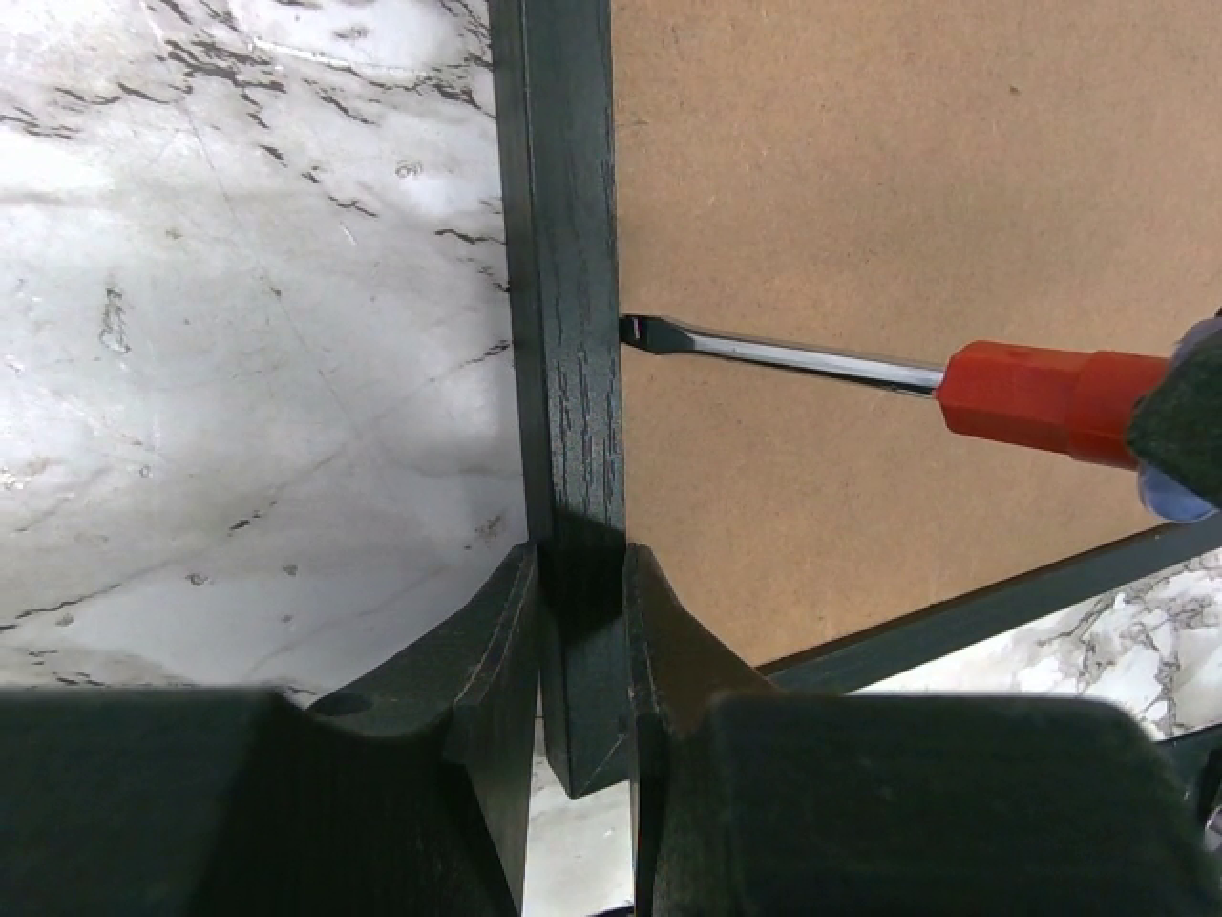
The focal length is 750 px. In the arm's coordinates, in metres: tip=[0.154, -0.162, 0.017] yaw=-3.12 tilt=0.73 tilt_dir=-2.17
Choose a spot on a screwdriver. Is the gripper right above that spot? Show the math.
Screwdriver: pixel (1066, 402)
Going straight down, the gripper lands at: (572, 553)
Gap right in the picture ≈ 0.022 m
Gap up in the picture ≈ 0.046 m
Picture right, in the arm's axes = (cos(yaw), sin(yaw)) = (cos(-3.12), sin(-3.12)) = (-1.000, -0.022)
Picture up, in the arm's axes = (-sin(yaw), cos(yaw)) = (0.022, -1.000)
Move = gap right × picture right + gap up × picture up = 0.022 × (-1.000, -0.022) + 0.046 × (0.022, -1.000) = (-0.021, -0.046) m
Target = tip + move = (0.154, -0.162) + (-0.021, -0.046) = (0.133, -0.208) m
Length of the move = √((-0.021)² + (-0.046)²) = 0.051 m
Lined up (within 0.02 m)? 0.051 ≥ 0.02, so no
